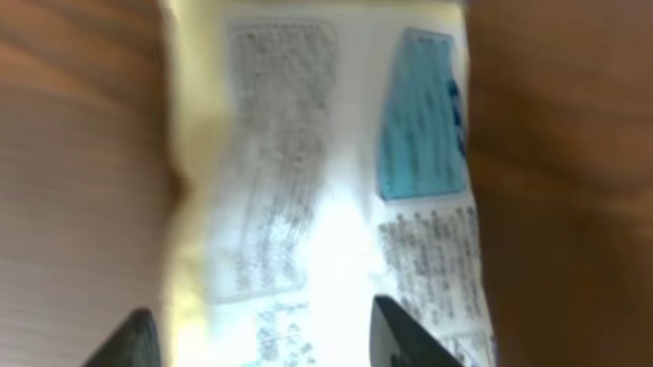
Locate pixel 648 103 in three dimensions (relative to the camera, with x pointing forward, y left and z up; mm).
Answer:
(289, -161, 41)

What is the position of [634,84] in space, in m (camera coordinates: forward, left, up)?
(0.286, -0.152, 0.051)

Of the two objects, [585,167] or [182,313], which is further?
[585,167]

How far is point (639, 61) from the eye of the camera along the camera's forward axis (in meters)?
0.29

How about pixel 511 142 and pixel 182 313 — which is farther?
pixel 511 142

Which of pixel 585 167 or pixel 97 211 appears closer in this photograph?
pixel 97 211

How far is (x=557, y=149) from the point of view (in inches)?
10.40

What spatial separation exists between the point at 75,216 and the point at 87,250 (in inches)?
0.50

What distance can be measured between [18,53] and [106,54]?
3.0cm

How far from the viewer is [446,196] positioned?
192mm

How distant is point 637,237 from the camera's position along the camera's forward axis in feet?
0.93

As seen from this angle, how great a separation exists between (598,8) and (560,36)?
0.03m

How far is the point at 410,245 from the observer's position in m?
0.18

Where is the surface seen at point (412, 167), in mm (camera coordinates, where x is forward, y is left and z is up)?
(185, -28, 6)

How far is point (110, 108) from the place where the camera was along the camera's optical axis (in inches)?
7.17

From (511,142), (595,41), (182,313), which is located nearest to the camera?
(182,313)

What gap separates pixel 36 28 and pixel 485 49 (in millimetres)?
190

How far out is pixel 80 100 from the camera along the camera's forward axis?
17.8 cm

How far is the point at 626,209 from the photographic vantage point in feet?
0.92

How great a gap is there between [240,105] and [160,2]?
65 mm

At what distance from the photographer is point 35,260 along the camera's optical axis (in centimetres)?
17.1

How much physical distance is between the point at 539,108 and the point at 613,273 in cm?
8.7

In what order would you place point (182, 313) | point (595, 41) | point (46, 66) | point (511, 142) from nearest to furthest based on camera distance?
point (182, 313) < point (46, 66) < point (511, 142) < point (595, 41)
